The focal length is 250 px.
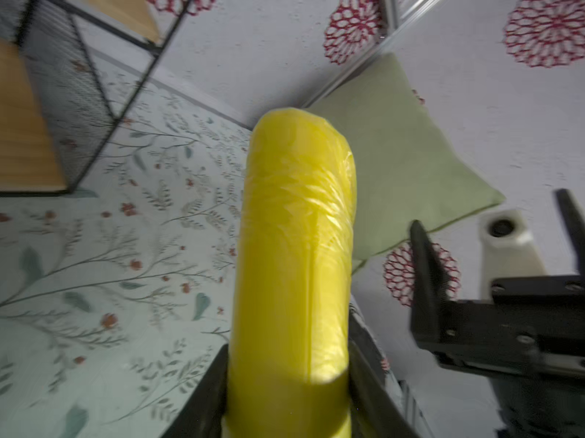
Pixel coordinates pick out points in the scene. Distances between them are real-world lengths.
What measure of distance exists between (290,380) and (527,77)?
0.72m

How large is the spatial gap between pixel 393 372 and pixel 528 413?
1.850ft

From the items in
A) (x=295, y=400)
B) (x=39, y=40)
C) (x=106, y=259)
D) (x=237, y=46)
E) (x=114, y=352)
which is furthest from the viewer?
(x=237, y=46)

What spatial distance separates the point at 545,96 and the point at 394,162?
327 millimetres

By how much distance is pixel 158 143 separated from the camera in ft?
1.11

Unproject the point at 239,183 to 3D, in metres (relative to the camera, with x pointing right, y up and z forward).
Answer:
(-0.098, 0.062, 0.454)

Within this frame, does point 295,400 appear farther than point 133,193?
No

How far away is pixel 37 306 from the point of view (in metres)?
0.17

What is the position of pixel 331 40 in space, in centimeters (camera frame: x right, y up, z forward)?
(9.1, 39.2, 57.0)

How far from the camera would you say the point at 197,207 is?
33.9cm

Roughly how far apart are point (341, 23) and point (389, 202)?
38.7 centimetres

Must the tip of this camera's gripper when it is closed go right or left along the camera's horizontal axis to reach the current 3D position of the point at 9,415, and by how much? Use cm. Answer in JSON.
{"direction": "left", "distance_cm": 16.4}

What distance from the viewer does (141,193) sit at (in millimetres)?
280

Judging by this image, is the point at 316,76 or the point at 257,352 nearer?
the point at 257,352

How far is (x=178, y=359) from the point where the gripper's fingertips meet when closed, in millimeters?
185

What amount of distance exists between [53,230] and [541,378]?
34.8cm

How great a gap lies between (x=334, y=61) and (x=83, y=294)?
2.210 ft

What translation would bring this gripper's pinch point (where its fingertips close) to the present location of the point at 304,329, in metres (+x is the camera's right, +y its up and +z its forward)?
(0.002, 0.021, -0.027)

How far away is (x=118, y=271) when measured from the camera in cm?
22.4

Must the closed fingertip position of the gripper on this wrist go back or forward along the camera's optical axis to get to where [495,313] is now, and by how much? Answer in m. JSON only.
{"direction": "forward", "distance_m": 0.064}

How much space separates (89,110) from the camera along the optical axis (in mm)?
277

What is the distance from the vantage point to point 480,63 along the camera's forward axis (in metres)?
0.53

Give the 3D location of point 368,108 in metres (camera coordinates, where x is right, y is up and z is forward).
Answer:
(0.165, 0.225, 0.530)

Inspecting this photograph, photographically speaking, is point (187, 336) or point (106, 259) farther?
point (187, 336)

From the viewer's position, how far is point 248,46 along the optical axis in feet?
1.61

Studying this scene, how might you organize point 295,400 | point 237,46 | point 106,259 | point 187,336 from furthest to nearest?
1. point 237,46
2. point 187,336
3. point 106,259
4. point 295,400

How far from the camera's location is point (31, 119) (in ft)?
0.71
